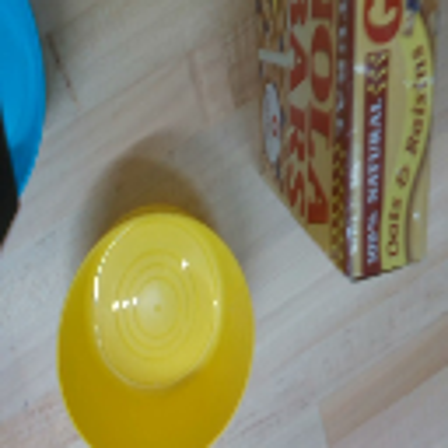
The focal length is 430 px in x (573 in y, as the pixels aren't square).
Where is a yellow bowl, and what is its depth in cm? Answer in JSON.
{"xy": [155, 344], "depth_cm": 29.9}
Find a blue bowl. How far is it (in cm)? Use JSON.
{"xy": [22, 78], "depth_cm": 24.8}
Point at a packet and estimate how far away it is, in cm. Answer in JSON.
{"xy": [348, 85], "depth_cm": 17.0}
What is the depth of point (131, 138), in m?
0.270
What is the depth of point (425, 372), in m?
0.356
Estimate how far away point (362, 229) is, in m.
0.181
